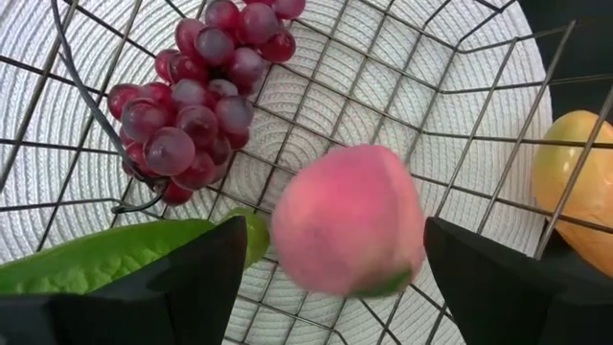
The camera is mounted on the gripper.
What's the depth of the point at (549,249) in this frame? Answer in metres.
roughly 0.226 meters
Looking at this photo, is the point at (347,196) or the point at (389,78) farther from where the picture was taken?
the point at (389,78)
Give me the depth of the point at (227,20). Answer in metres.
roughly 0.147 meters
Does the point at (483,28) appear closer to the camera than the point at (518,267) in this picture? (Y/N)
N
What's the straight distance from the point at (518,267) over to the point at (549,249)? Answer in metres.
roughly 0.207 meters
